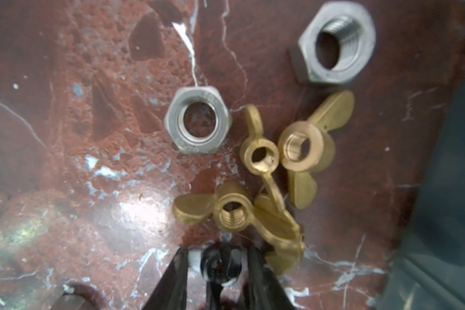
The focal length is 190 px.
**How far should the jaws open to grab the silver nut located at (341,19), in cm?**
approx. 2.4 centimeters

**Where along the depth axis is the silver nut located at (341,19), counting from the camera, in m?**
approx. 0.063 meters

